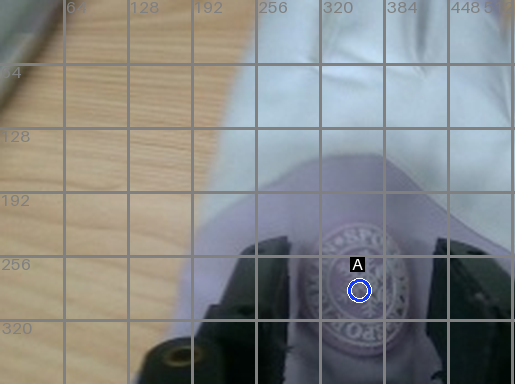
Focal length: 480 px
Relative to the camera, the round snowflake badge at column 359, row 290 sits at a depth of 10 cm.
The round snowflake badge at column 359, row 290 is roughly 2 cm across.
